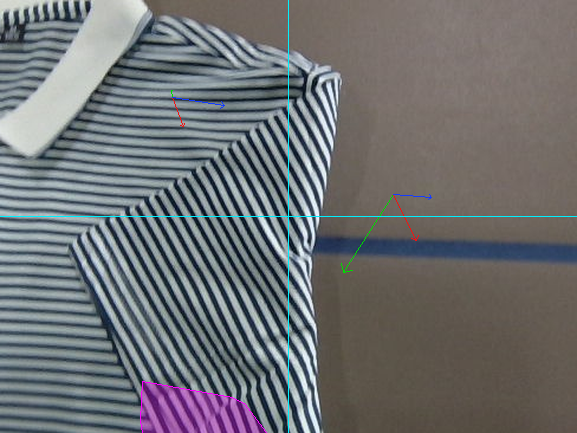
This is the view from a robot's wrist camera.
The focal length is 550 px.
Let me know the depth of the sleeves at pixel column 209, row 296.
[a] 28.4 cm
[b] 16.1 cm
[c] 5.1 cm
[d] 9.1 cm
a
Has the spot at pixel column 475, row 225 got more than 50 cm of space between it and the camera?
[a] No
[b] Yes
a
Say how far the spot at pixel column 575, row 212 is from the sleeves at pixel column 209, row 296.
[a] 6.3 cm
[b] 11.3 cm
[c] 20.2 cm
c
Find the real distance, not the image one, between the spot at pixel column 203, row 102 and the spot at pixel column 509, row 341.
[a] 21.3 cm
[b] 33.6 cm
a
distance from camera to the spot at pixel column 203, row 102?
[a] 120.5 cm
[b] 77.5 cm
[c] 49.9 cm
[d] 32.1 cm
d
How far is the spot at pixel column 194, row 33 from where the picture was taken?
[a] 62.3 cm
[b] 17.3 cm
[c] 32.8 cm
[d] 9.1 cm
c
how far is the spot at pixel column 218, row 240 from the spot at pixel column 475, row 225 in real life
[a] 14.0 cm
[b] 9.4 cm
a
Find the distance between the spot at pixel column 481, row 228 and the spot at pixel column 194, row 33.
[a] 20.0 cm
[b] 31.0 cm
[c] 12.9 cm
a
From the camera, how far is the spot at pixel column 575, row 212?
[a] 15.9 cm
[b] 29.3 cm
b
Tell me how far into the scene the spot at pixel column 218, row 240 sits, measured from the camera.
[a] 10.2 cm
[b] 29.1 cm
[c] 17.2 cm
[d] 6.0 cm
b
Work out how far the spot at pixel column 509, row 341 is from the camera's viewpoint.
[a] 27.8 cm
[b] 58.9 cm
a
